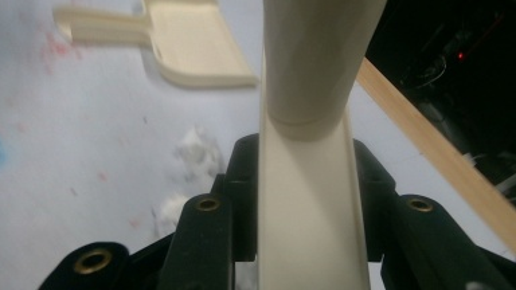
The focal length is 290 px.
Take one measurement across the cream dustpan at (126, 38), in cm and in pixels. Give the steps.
Actual size ≈ 17.2 cm
Edges: (69, 38), (231, 38)
Size in pixels = 231 − 69 = 162 px
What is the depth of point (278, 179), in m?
0.08
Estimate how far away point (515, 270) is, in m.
0.06
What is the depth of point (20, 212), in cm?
17.5
